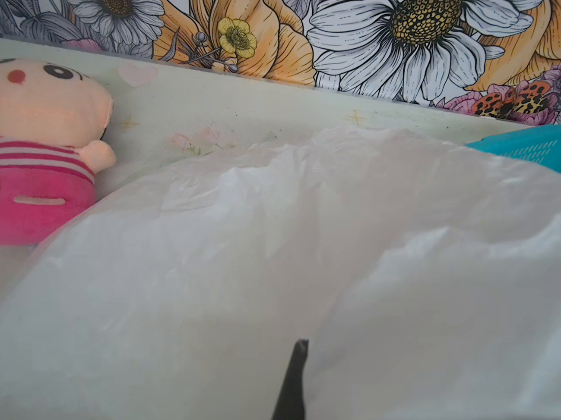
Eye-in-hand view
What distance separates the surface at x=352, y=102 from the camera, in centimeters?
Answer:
Estimated at 47.9 centimeters.
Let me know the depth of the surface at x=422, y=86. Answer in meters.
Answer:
Depth: 0.502 meters.
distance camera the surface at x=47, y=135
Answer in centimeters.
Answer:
Maybe 29.3 centimeters.
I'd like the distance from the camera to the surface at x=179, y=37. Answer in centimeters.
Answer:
Roughly 45.8 centimeters from the viewpoint.
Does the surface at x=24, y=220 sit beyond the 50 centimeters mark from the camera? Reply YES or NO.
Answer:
NO
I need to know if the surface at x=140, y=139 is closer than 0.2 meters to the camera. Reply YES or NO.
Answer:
NO
